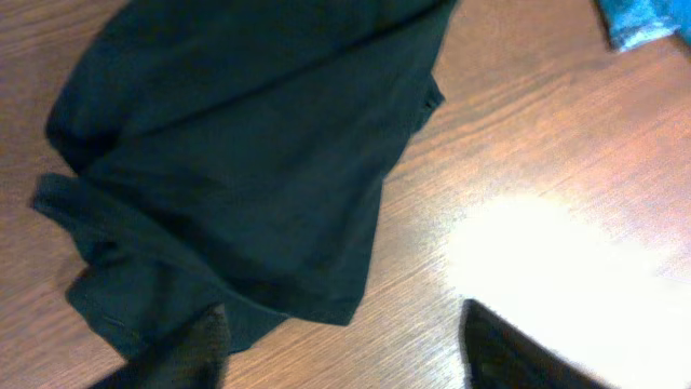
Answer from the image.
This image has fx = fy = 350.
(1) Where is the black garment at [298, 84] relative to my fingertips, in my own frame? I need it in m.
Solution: 0.023 to the left; 0.044 up; 0.113 forward
